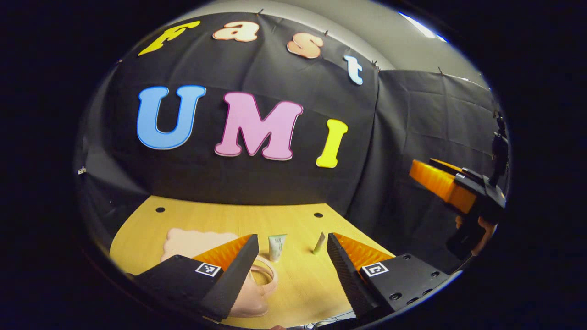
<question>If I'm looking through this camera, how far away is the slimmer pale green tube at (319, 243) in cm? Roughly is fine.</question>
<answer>43 cm</answer>
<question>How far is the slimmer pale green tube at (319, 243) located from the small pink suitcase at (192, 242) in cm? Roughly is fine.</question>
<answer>44 cm</answer>
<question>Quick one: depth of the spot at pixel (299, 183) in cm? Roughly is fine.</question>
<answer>76 cm</answer>
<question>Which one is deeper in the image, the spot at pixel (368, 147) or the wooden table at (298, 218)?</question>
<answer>the spot at pixel (368, 147)</answer>
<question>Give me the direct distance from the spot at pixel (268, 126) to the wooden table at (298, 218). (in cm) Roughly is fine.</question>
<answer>51 cm</answer>
